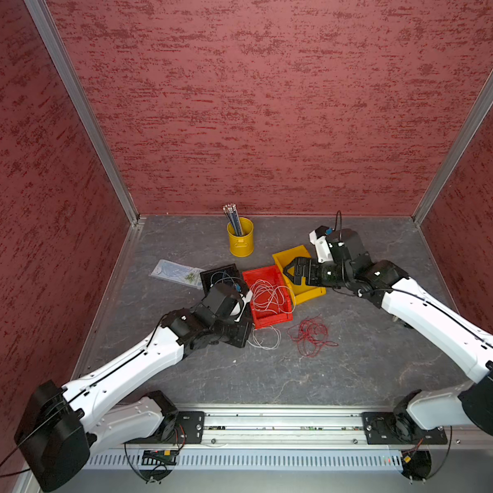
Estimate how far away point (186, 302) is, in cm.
98.8
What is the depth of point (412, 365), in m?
0.862
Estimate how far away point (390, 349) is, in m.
0.892
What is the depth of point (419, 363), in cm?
86.4
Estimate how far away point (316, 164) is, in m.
1.073
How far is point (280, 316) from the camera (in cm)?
90.8
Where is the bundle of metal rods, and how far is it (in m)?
(230, 209), 1.008 m
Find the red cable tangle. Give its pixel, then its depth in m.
(309, 335), 0.920 m
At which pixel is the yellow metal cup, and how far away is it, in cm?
(239, 247), 106.1 cm
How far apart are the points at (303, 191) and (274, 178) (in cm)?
13.2
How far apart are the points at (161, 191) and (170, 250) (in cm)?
24.6
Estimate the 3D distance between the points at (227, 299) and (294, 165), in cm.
64.2
